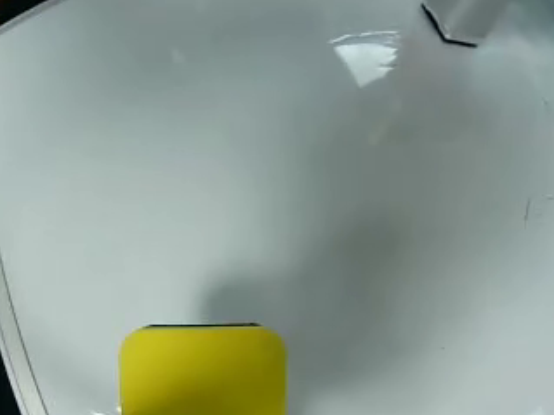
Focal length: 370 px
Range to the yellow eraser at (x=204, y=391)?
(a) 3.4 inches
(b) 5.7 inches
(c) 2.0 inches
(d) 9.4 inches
a
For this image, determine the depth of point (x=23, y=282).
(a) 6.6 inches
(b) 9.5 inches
a
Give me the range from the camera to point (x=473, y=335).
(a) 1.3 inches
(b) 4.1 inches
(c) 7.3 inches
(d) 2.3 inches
c
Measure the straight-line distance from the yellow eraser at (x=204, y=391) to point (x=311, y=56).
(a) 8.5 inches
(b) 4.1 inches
a
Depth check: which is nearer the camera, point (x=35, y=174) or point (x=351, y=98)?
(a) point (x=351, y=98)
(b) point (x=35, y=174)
b
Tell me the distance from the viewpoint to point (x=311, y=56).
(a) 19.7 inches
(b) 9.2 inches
b
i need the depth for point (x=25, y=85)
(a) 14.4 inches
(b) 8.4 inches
b
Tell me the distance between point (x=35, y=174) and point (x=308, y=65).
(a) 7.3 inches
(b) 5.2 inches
a
